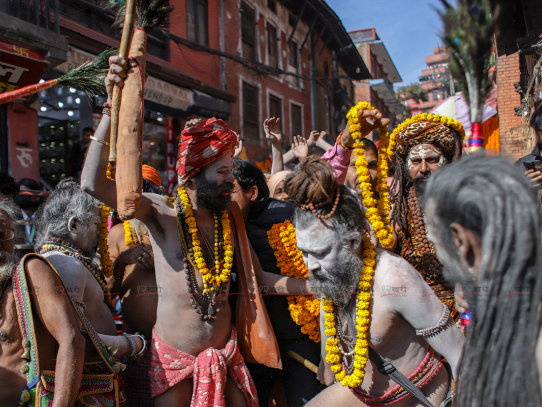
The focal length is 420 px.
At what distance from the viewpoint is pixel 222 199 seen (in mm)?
2663

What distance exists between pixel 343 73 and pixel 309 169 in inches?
915

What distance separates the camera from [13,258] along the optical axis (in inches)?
86.3

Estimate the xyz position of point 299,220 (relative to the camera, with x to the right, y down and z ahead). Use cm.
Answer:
(15, 9, 223)

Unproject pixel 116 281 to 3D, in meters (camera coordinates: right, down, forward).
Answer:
(-1.16, 0.58, 3.17)

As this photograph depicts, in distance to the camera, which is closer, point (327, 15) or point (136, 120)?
point (136, 120)

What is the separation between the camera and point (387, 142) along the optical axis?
99.0 inches

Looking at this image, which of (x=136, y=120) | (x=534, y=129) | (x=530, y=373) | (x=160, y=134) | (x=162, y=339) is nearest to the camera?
(x=530, y=373)

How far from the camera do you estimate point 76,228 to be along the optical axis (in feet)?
8.93

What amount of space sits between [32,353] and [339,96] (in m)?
21.2

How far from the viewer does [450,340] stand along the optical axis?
1.96 m

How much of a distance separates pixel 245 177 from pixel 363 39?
2454cm

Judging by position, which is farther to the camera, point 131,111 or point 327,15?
point 327,15

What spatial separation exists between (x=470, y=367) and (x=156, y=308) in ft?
7.55

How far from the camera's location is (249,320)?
2.73 meters

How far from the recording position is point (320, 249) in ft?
7.13

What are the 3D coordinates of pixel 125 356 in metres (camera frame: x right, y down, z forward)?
(-0.89, 0.94, 2.60)

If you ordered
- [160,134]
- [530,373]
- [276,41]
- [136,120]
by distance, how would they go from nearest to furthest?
[530,373]
[136,120]
[160,134]
[276,41]

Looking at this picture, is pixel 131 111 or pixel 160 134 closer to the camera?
pixel 131 111

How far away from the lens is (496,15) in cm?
116

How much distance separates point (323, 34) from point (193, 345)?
19617 millimetres

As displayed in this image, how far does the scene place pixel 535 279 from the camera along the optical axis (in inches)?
40.1

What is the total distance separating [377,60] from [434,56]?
29119 mm
